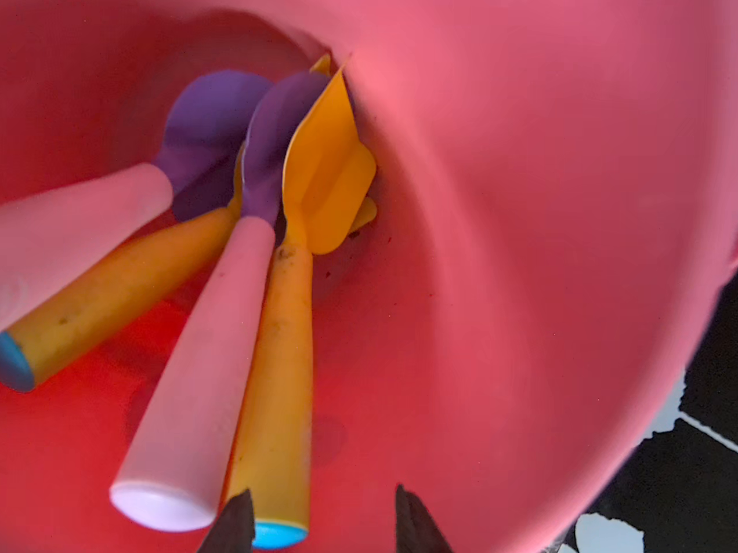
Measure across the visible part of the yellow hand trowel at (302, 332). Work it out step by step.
True span ≈ 14.5 cm
Endpoints: (263, 548), (347, 92)
Span in the image = √((347 − 263)² + (548 − 92)²) = 464 px
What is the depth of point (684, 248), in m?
0.088
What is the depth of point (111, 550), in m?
0.107
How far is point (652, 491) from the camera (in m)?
0.379
